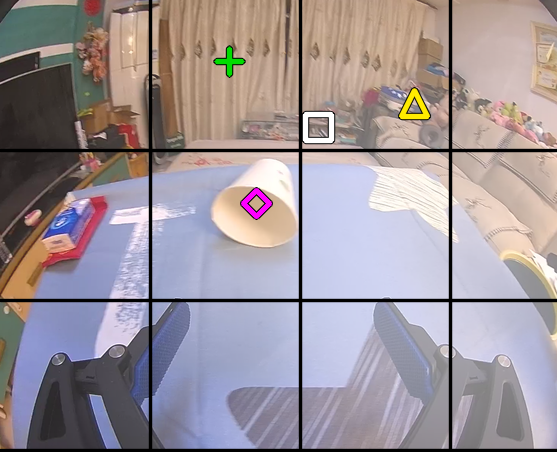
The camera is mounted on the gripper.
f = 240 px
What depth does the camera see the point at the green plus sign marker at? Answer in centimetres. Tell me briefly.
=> Close to 206 centimetres.
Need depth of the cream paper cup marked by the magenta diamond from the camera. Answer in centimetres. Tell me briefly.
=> Looks like 21 centimetres.
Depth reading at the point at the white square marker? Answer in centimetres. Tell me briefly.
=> The depth is 230 centimetres.
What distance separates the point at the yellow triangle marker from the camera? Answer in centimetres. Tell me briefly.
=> Looks like 177 centimetres.
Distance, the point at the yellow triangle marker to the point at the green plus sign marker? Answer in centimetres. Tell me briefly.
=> 195 centimetres or so.
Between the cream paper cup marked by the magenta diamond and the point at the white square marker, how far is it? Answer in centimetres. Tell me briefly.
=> They're about 237 centimetres apart.
